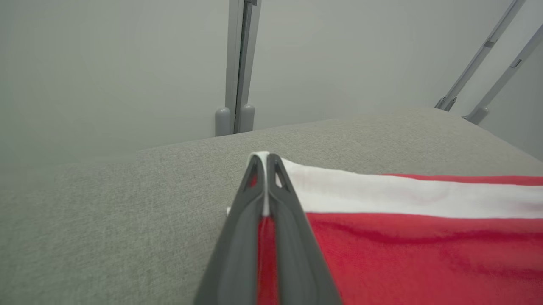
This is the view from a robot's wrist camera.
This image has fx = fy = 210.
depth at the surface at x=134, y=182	17.3 centimetres
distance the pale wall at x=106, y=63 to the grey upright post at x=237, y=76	24.5 centimetres
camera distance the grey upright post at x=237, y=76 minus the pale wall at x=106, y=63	12.9 centimetres
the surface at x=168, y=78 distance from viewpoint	40.9 centimetres
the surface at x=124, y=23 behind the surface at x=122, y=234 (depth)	19.1 centimetres
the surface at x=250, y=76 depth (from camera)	49.2 centimetres
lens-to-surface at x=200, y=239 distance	14.1 centimetres
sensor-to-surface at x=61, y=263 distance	11.6 centimetres
